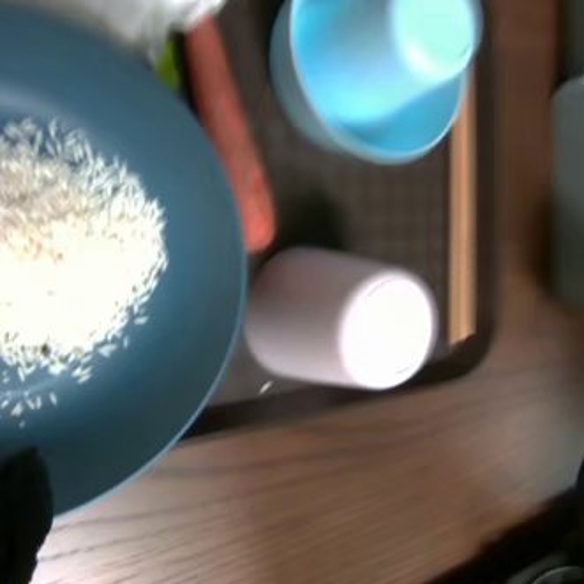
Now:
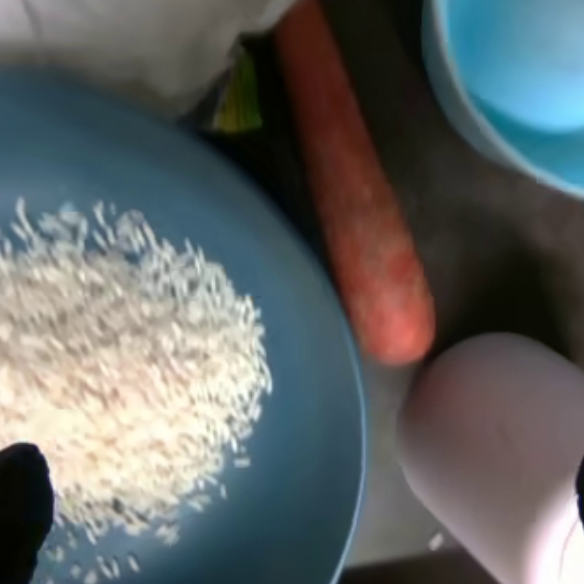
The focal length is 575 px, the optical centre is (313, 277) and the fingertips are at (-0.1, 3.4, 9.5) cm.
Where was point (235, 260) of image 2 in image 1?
[152, 171]
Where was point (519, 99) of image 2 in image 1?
[327, 95]
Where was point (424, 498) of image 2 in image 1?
[262, 353]
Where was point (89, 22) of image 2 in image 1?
out of view
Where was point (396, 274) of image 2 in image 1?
[255, 190]
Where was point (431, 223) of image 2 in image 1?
[271, 169]
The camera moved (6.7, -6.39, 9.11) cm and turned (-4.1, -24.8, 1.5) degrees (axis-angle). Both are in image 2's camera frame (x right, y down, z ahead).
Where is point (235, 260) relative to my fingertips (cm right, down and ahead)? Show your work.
In image 1: (152, 171)
Lens distortion: small
Corrected for the turn = (152, 171) rotated by (4.1, 24.8, -1.5) degrees = (402, 132)
Parallax in x = 402 - 235 = 167 px
Pixels from centre = 402 - 313 = 89 px
Depth = (focal length * move right - pixels from centre * move ahead) / parallax = (575 * 6.7 - 89 * 9.11) / 167 = (3852.5 - 810.79) / 167 = 3041.71 / 167 = 18.2 cm
Right of the camera = (x - centre x) * depth / focal length = (235 - 313) * 18.2 / 575 = -2.5 cm
Down from the camera = (y - centre y) * depth / focal length = (260 - 277) * 18.2 / 575 = -0.5 cm
Offset = (right, down, depth) - fingertips = (-2.5, -0.5, 18.2) - (-0.1, 3.4, 9.5) = (-2.4, -3.9, 8.7) cm
Between the fingers? no
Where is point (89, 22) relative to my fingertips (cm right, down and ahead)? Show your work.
In image 1: out of view, so can't triangulate
Depth ~ 16.6 cm
Right of the camera = (x - centre x) * depth / focal length = (89 - 313) * 16.6 / 575 = -6.5 cm
Down from the camera = (y - centre y) * depth / focal length = (22 - 277) * 16.6 / 575 = -7.4 cm
Offset = (right, down, depth) - fingertips = (-6.5, -7.4, 16.6) - (-0.1, 3.4, 9.5) = (-6.4, -10.8, 7.1) cm
Between the fingers? no
